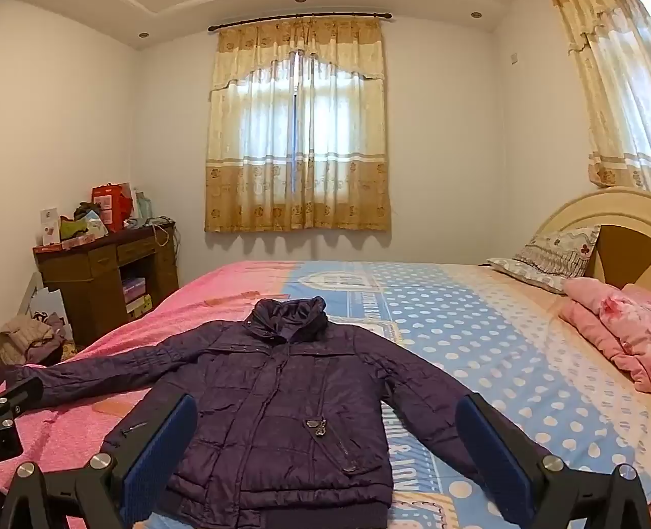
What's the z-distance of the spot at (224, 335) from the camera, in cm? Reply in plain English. Measured from the camera, the spot at (224, 335) is 67 cm away.
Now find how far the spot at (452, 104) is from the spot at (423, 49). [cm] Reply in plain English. A string stretched from the spot at (423, 49) to the spot at (452, 104) would measure 56 cm.
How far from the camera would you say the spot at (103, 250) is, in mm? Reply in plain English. The distance between the lens and the spot at (103, 250) is 1526 mm.
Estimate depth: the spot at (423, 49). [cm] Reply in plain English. The spot at (423, 49) appears at a camera distance of 208 cm.
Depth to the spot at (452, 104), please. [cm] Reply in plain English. The distance from the camera to the spot at (452, 104) is 216 cm.
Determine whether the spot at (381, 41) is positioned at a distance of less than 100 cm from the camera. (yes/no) no
